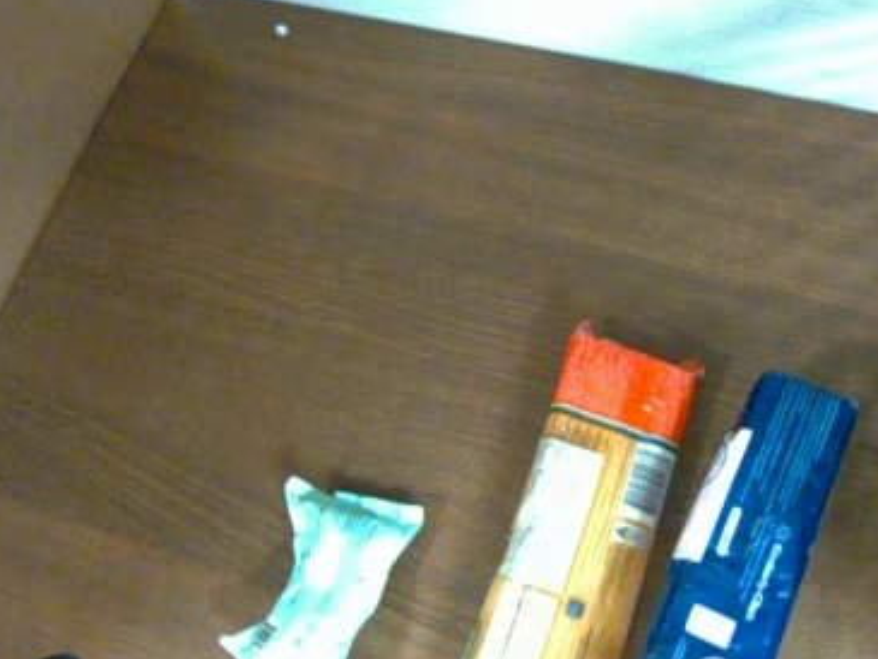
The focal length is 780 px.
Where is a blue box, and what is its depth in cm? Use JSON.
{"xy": [754, 520], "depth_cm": 39.0}
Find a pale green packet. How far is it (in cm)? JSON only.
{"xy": [352, 530], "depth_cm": 44.9}
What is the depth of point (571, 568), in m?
0.429
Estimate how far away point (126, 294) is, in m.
0.548
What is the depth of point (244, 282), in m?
0.542
